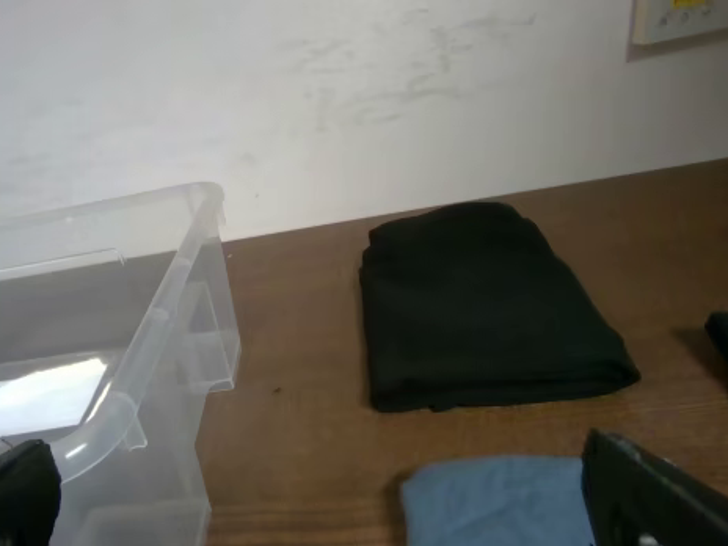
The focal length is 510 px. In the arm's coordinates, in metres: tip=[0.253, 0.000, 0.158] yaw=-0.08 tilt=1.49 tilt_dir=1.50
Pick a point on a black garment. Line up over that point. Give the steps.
Black garment: at (488, 336)
Where the gripper would land: below the image
Offset right in the image: about 0.105 m
Offset up in the image: about 0.221 m
Image right, in the arm's axes = (cos(yaw), sin(yaw)) = (cos(-0.08), sin(-0.08)) = (0.997, -0.080)
Image up, in the arm's axes = (-sin(yaw), cos(yaw)) = (0.080, 0.997)
Move = offset right * image right + offset up * image up = 0.105 * (0.997, -0.080) + 0.221 * (0.080, 0.997) = (0.122, 0.212) m
Target = tip + move = (0.253, 0.000) + (0.122, 0.212) = (0.375, 0.212) m
Length of the move = sqrt(0.122^2 + 0.212^2) = 0.245 m
Lined up to begin with (within 0.02 m)? 0.245 >= 0.02, so no
